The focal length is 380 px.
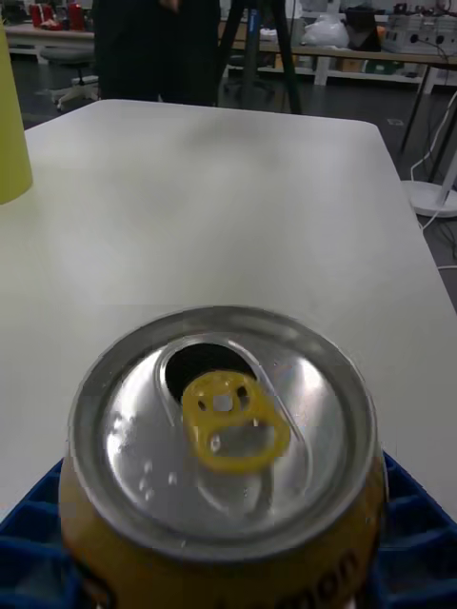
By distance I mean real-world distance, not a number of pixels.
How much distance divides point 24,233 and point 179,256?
0.16m

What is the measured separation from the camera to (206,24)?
1257 millimetres

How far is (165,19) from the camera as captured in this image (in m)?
1.20

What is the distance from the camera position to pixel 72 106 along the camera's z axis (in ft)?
11.79

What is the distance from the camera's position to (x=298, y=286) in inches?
12.18

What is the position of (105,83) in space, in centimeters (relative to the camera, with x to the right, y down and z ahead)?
(-44.8, -82.2, 136.3)

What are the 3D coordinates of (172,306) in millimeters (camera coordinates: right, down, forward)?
(-41, 0, 284)

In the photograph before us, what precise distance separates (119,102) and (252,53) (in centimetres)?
57.4

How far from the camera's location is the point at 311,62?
17.690 feet

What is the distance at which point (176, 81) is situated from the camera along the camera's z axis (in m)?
1.34

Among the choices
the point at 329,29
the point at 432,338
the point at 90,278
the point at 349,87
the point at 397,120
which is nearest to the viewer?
the point at 432,338

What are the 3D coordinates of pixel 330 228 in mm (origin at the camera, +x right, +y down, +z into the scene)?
(109, -82, 394)

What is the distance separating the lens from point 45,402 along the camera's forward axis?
0.21m

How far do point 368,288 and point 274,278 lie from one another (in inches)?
3.09

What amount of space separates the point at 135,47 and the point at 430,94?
4.64 metres

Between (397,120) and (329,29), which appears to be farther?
(397,120)

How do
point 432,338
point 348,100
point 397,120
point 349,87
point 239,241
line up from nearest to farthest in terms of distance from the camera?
point 432,338 → point 239,241 → point 397,120 → point 348,100 → point 349,87

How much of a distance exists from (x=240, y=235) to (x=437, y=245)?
1.95 m

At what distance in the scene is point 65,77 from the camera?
4.48m

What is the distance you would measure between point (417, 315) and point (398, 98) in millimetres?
5577

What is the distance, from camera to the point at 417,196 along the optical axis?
227.6cm

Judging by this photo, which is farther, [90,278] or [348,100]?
[348,100]

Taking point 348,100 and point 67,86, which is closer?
point 67,86
